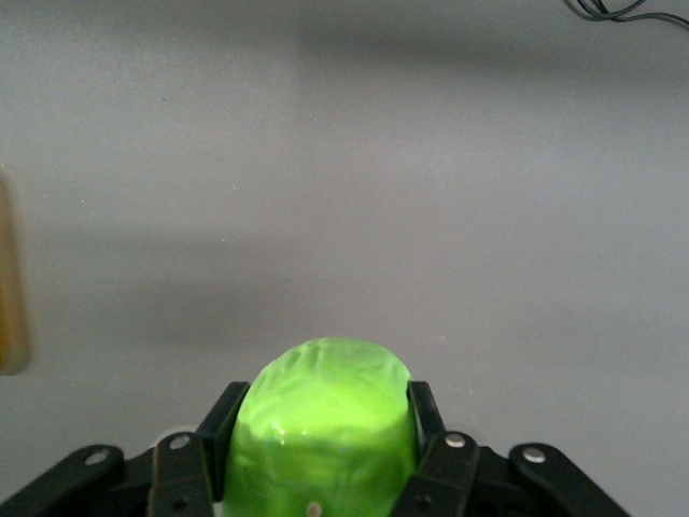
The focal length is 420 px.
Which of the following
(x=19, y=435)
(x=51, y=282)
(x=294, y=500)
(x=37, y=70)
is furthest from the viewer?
(x=19, y=435)

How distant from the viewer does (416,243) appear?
19.28 inches

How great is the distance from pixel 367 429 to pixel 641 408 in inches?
23.46

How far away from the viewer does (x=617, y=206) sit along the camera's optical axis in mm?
484

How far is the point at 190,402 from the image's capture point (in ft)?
1.752

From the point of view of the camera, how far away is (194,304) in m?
0.502

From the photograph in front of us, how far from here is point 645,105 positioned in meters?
0.457

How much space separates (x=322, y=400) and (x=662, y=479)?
685mm

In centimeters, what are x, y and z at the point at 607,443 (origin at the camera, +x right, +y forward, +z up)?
(35.6, 56.3, -25.0)

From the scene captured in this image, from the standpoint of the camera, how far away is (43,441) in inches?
21.38

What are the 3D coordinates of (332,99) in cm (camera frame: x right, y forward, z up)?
(-1.6, 44.9, 17.3)

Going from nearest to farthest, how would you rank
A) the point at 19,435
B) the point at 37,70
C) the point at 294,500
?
the point at 294,500 → the point at 37,70 → the point at 19,435

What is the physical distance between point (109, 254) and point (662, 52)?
2.151ft

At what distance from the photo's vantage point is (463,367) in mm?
530

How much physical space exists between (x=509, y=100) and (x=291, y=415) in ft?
1.441

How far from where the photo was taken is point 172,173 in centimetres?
46.4

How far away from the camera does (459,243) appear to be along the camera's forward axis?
1.610 ft

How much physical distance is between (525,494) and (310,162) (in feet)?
1.347

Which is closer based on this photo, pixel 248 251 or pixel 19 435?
pixel 248 251

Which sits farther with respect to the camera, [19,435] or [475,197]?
[19,435]

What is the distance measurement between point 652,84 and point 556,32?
0.408 ft

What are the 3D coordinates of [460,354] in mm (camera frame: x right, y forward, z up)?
(143, 526, -120)

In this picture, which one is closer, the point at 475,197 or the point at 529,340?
the point at 475,197
